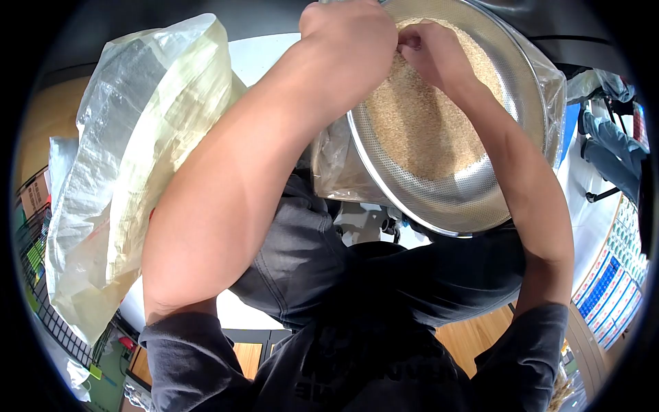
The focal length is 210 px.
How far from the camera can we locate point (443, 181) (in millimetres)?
319

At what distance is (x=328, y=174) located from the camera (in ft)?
1.008

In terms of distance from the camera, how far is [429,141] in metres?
0.295

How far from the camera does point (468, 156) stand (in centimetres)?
30.8

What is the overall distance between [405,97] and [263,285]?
0.321 meters

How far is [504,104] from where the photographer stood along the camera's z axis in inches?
10.65

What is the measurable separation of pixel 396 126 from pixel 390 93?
0.051 metres

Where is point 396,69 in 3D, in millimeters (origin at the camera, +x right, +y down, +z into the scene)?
(95, -209, 260)

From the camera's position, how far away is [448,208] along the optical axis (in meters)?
0.305

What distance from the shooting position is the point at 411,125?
28.6 centimetres

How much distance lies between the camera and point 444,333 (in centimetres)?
77.3

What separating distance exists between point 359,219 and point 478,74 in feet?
1.870

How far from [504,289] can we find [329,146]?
13.33 inches

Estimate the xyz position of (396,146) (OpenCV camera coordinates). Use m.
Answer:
(0.095, -0.091, 0.298)

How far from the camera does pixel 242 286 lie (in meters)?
0.219

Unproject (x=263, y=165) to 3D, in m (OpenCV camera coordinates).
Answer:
(-0.039, -0.023, 0.111)
